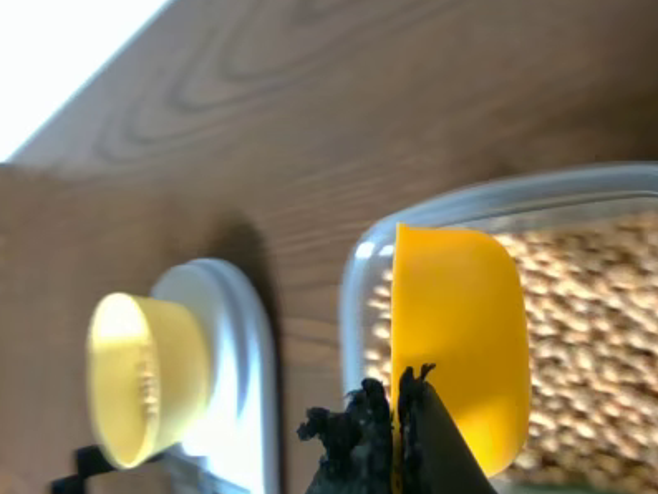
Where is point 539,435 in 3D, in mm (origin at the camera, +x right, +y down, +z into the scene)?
(77, 69, 191)

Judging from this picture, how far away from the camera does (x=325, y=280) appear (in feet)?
1.164

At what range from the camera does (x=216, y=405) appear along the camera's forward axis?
0.383m

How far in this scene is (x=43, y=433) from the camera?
0.819 metres

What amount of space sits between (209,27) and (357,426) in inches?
18.38

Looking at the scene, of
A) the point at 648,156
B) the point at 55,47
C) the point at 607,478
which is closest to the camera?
the point at 607,478

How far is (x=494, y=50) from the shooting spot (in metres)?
0.262

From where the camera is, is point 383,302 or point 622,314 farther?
point 383,302

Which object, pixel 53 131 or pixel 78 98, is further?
pixel 53 131

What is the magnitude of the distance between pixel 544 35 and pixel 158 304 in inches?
11.76

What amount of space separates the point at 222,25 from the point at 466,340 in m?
0.424

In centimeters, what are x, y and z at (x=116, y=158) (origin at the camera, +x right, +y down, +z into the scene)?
(-24.0, -10.2, 63.6)

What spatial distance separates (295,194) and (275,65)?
0.103 m

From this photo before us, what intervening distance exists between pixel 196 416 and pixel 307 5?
0.296 meters

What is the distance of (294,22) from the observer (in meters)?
0.387

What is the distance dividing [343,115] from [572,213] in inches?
7.88

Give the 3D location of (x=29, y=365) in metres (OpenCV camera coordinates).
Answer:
(-0.464, 0.184, 0.882)

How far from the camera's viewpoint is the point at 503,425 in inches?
4.38

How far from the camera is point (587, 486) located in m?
0.176

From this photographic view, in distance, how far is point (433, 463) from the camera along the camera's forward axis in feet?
0.214

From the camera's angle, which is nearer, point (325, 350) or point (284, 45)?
point (325, 350)

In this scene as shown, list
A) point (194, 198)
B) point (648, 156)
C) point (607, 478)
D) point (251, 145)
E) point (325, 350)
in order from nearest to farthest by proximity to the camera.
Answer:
point (607, 478) → point (648, 156) → point (325, 350) → point (251, 145) → point (194, 198)

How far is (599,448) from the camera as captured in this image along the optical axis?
0.582 ft
